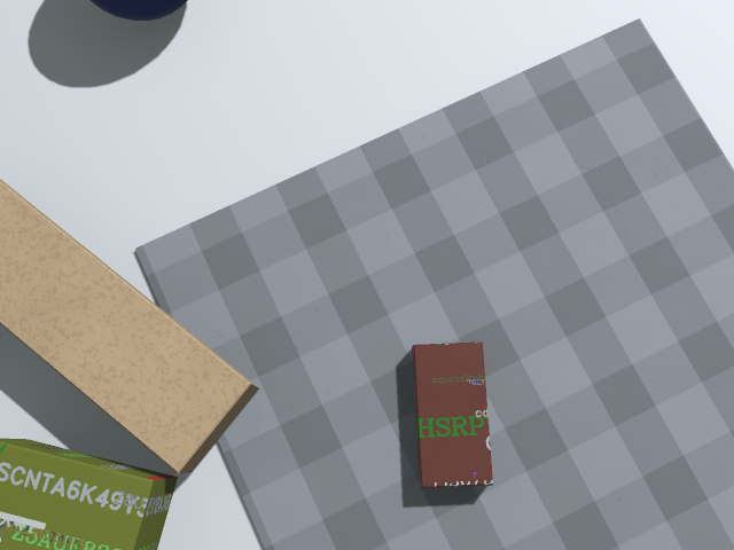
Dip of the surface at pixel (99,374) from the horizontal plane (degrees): 0°
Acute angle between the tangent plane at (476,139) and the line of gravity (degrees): 90°
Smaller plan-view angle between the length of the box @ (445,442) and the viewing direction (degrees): 1°
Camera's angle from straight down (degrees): 13°
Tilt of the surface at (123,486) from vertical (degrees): 90°
